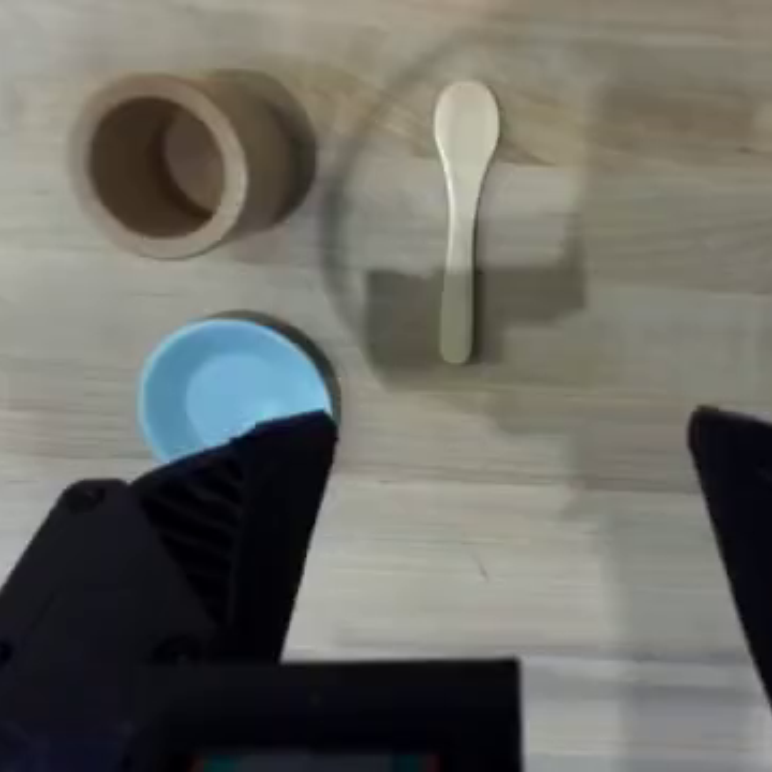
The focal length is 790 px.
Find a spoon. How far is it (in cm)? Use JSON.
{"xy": [468, 110], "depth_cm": 29.5}
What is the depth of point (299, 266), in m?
0.32
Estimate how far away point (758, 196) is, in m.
0.31
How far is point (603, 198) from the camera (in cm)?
30.7
